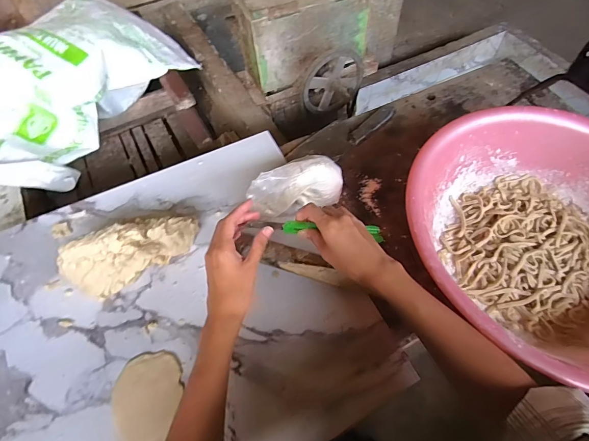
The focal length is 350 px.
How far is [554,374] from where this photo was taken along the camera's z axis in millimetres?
338

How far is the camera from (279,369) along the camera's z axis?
0.471 metres

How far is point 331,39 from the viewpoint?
935mm

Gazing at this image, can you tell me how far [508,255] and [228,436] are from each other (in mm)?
443

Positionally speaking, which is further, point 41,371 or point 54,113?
point 54,113

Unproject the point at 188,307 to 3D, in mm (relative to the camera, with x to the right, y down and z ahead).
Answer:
(-145, 121, 525)

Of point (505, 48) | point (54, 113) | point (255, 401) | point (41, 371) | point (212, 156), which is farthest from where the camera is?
point (505, 48)

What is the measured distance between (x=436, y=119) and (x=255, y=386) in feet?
1.895

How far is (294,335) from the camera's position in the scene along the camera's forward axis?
0.486m

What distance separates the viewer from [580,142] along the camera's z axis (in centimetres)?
50.6

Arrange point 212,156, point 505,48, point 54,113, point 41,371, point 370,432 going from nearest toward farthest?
1. point 41,371
2. point 212,156
3. point 54,113
4. point 370,432
5. point 505,48

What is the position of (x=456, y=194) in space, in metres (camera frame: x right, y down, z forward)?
(0.280, -0.046, 0.570)

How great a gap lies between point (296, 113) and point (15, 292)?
0.753 metres

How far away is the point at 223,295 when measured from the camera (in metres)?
0.398

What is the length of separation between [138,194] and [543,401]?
622 millimetres

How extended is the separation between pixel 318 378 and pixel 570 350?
1.091 ft

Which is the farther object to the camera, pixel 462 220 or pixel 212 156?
pixel 212 156

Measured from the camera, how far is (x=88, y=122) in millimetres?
939

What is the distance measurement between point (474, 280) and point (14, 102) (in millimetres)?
1083

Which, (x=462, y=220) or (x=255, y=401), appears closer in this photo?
(x=255, y=401)

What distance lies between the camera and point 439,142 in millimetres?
502

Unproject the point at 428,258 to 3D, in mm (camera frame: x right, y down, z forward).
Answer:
(163, 45, 409)

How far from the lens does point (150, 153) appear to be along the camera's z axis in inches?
46.85
